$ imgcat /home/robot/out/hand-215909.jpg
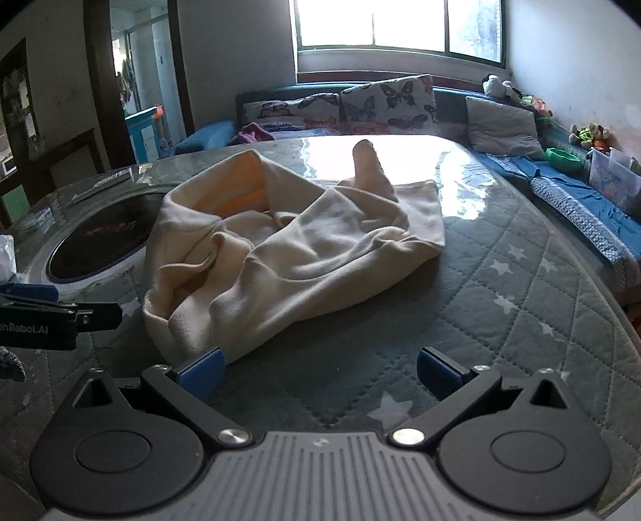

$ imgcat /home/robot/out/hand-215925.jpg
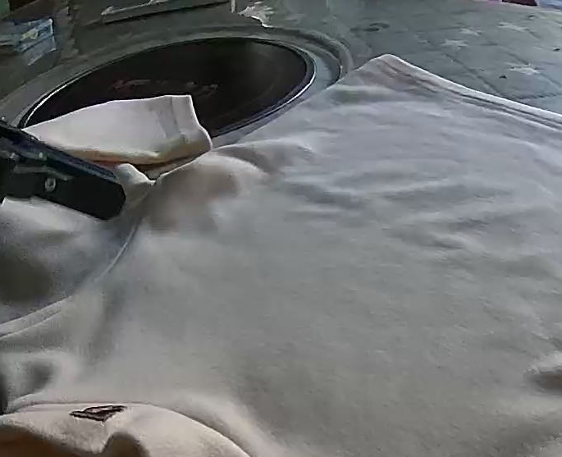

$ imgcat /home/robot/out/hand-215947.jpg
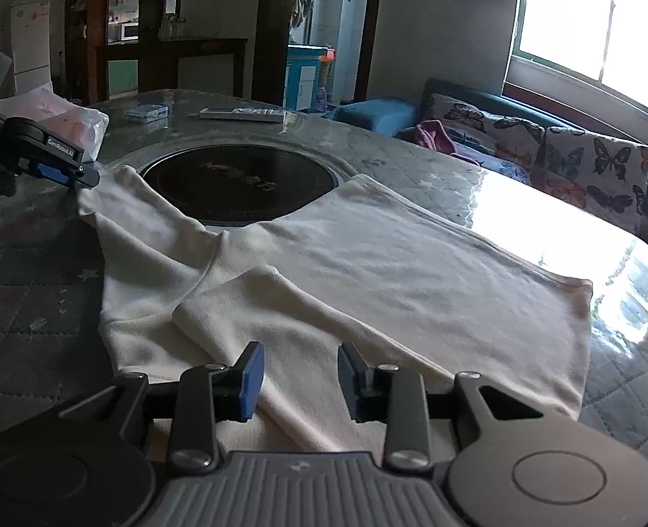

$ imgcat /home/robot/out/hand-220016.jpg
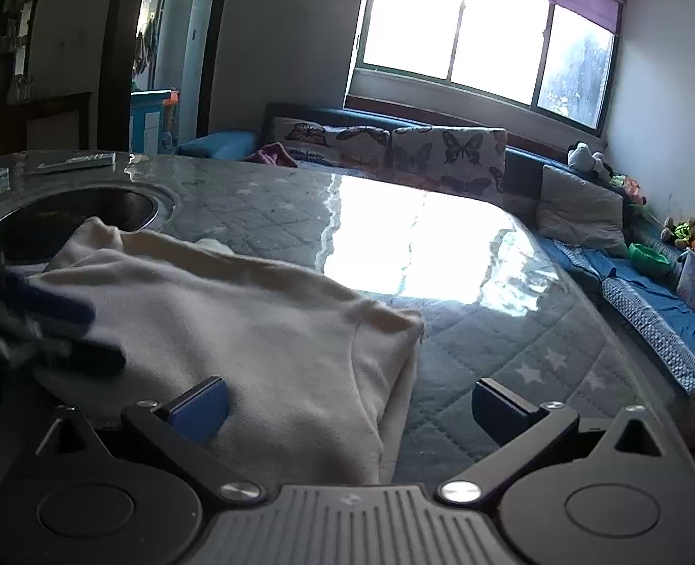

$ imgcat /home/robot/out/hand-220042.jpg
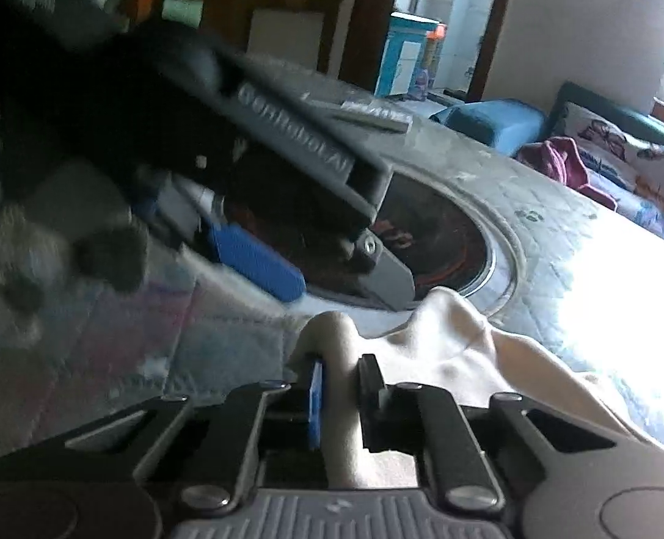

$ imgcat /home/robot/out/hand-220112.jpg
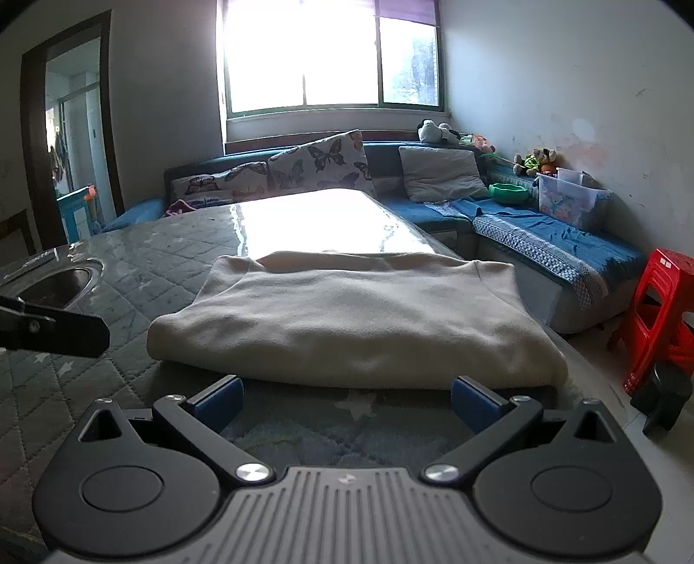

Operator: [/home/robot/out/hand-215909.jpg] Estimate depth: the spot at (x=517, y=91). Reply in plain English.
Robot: Approximately 1.59 m.
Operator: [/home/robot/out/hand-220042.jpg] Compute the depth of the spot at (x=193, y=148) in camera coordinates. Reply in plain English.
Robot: Looks like 0.11 m.
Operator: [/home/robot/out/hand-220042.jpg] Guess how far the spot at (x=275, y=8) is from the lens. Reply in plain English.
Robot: 2.33 m, roughly.
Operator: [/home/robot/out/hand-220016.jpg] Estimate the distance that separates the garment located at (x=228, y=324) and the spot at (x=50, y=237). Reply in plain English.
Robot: Close to 0.28 m.
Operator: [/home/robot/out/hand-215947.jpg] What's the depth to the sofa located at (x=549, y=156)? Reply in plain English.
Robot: It's roughly 1.51 m from the lens.
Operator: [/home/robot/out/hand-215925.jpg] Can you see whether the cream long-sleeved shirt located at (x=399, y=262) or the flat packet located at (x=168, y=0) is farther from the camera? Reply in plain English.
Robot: The flat packet is the more distant one.
